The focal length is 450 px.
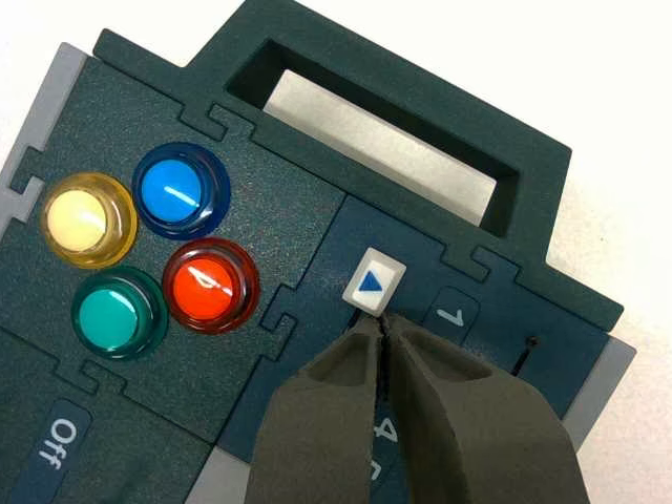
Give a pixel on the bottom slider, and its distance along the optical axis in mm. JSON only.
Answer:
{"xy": [374, 281], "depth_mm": 143}

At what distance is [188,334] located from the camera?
0.510 feet

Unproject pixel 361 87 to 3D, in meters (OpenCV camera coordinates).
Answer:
(0.009, -0.055, 0.148)

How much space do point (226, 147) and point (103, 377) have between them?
0.09 meters

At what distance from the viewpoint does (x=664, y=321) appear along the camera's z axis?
0.736ft

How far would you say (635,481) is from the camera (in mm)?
231

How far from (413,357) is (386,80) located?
92 mm

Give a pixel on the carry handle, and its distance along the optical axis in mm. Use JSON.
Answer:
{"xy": [387, 95], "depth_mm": 146}

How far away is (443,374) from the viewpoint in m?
0.09

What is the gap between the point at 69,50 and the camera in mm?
153

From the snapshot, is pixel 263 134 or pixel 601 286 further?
pixel 601 286

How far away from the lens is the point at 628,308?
226 millimetres

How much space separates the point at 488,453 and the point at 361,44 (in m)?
0.13

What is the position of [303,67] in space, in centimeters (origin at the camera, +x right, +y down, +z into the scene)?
(-1.1, -6.4, 15.6)

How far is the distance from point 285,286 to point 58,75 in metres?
0.10

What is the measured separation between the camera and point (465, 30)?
0.735 ft

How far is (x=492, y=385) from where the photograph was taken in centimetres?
8.4

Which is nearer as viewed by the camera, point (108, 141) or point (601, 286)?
point (108, 141)

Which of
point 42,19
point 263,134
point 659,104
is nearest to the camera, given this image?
point 263,134
